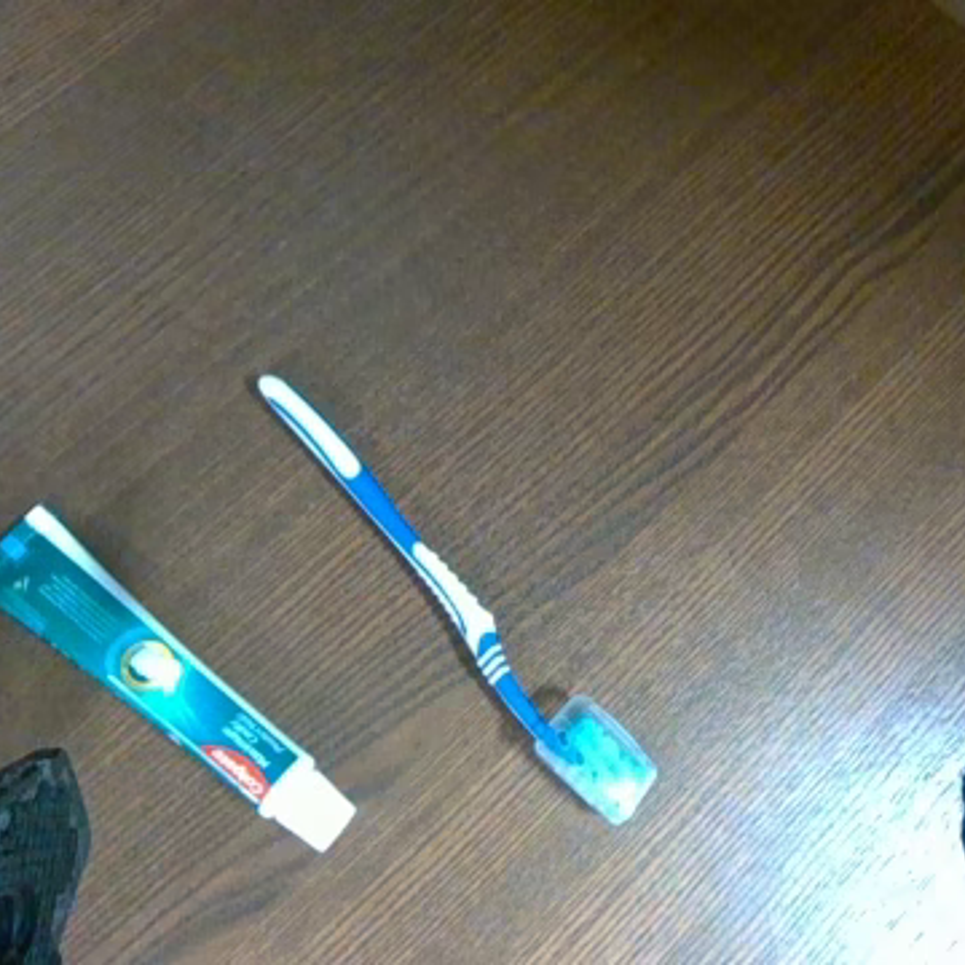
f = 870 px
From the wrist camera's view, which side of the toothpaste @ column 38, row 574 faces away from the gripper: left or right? left
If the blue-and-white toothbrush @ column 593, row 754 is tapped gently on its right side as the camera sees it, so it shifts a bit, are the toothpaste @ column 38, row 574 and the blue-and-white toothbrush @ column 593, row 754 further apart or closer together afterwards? closer together
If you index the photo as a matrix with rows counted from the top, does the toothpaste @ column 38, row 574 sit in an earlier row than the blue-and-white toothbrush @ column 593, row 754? yes
